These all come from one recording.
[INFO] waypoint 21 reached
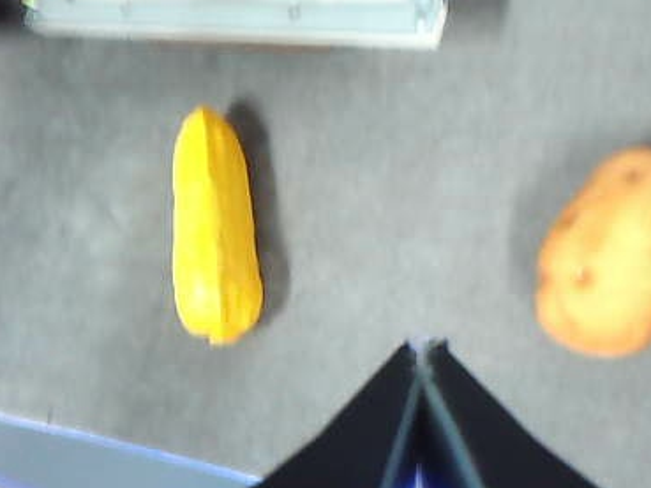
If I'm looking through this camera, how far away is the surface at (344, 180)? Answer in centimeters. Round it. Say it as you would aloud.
Forty-five centimetres.
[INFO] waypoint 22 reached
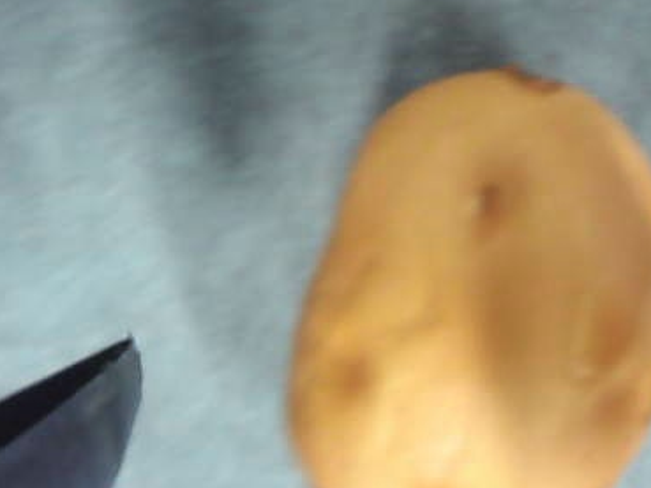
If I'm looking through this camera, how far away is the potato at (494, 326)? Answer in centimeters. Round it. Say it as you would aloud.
Twelve centimetres.
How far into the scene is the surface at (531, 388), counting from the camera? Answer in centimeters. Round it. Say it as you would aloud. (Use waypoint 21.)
Thirty-eight centimetres.
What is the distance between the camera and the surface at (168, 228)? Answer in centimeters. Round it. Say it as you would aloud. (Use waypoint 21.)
Fifty-one centimetres.
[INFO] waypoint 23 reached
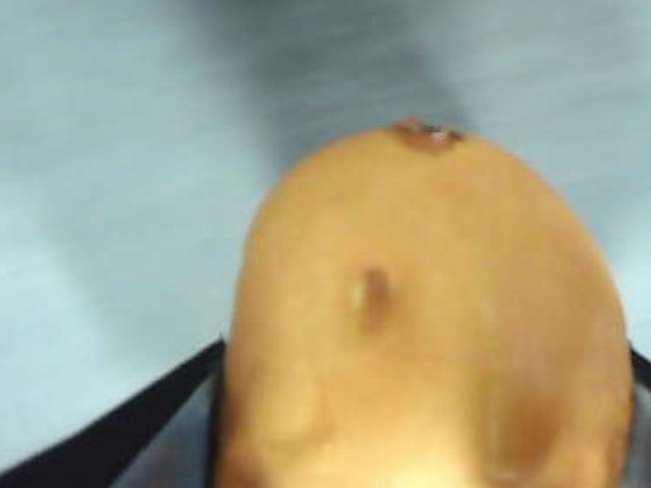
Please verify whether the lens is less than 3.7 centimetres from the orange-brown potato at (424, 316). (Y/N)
N.
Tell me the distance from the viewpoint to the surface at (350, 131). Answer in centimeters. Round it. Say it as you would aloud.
Fifteen centimetres.
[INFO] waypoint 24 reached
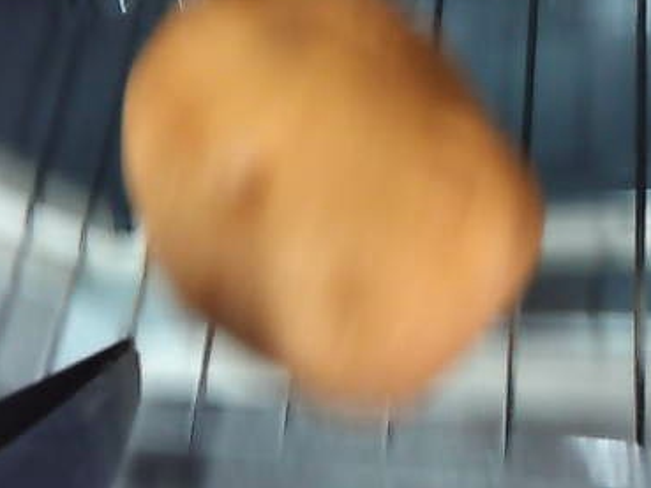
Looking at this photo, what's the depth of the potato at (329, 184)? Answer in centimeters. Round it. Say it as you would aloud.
Ten centimetres.
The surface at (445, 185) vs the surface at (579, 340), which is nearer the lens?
The surface at (445, 185).
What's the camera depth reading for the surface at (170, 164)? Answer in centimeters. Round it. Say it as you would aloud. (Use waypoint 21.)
Fifty-one centimetres.
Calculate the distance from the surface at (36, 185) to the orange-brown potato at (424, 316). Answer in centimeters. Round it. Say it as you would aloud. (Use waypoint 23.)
Eleven centimetres.
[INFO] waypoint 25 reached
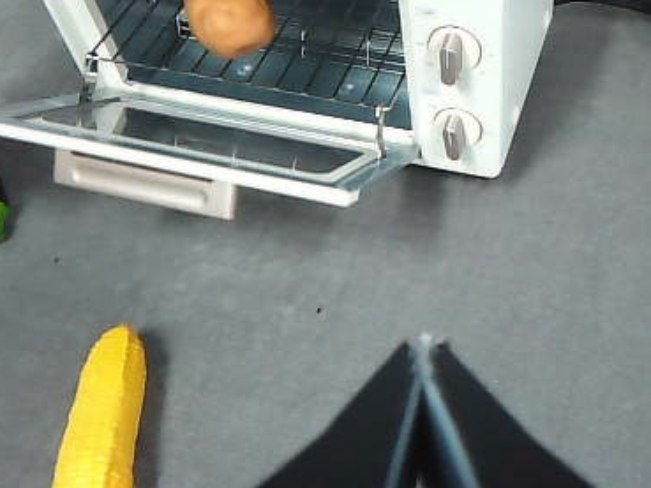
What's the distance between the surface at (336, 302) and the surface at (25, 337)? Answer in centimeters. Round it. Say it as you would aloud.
Twenty-three centimetres.
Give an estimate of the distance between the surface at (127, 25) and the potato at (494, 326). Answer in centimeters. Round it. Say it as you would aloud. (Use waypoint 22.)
Ten centimetres.
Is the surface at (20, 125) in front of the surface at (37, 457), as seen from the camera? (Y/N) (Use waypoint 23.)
N.
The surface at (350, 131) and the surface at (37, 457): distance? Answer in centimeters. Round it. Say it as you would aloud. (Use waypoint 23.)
Eight centimetres.
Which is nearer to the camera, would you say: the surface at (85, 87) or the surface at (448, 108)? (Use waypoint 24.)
The surface at (448, 108).
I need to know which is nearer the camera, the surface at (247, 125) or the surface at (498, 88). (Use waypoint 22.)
The surface at (498, 88).
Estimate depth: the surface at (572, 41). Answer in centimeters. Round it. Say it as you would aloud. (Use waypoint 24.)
Twenty-two centimetres.
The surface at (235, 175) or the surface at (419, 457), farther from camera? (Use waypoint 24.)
The surface at (419, 457).
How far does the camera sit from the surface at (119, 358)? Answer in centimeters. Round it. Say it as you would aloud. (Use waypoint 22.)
Twelve centimetres.
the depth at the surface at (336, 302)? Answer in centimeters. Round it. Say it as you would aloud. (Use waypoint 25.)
Sixty centimetres.
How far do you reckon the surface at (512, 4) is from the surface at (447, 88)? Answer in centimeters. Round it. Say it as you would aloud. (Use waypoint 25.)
Seven centimetres.
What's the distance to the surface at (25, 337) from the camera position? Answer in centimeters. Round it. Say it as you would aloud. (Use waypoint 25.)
Sixty-two centimetres.
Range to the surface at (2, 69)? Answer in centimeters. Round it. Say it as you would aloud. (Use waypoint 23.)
Sixteen centimetres.
